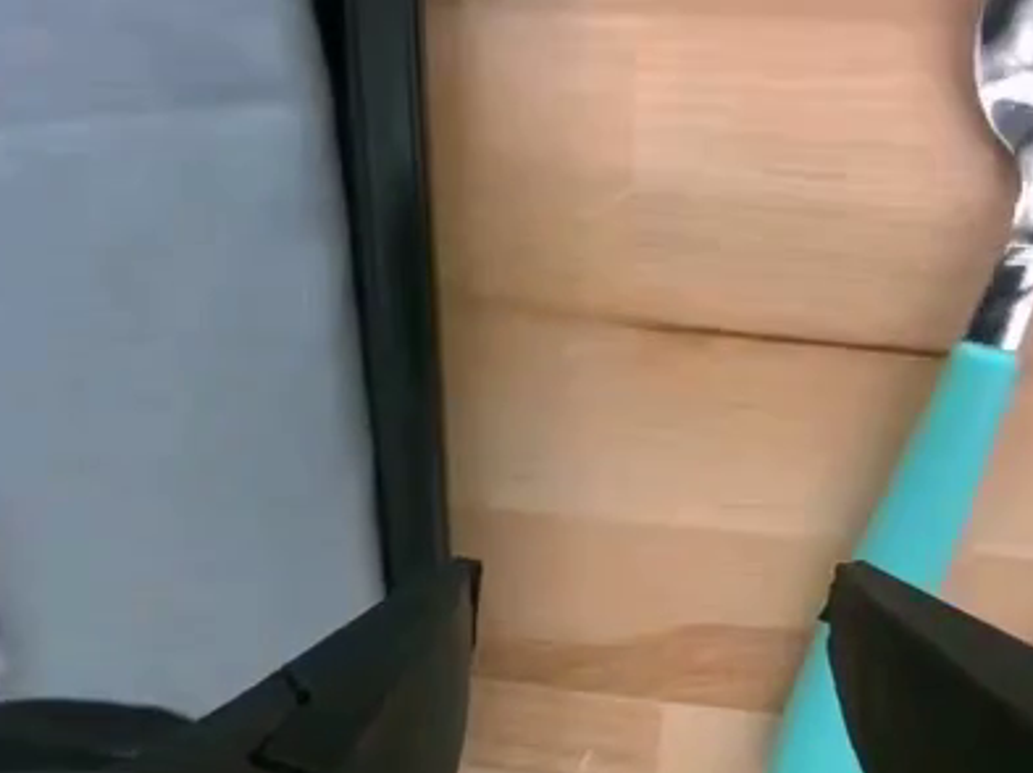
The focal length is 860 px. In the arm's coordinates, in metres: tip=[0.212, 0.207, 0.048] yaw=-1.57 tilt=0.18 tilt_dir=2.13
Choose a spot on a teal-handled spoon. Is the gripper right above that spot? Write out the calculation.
Teal-handled spoon: at (989, 387)
Going straight down, the gripper lands at: (694, 426)
Gap right in the image ≈ 0.048 m
Gap up in the image ≈ 0.015 m
Image right, in the arm's axes = (cos(yaw), sin(yaw)) = (cos(-1.57), sin(-1.57)) = (0.001, -1.000)
Image up, in the arm's axes = (-sin(yaw), cos(yaw)) = (1.000, 0.001)
Move = gap right * image right + gap up * image up = 0.048 * (0.001, -1.000) + 0.015 * (1.000, 0.001) = (0.015, -0.048) m
Target = tip + move = (0.212, 0.207) + (0.015, -0.048) = (0.227, 0.159) m
Length of the move = sqrt(0.015^2 + (-0.048)^2) = 0.050 m
Lined up (within 0.02 m)? 0.050 >= 0.02, so no
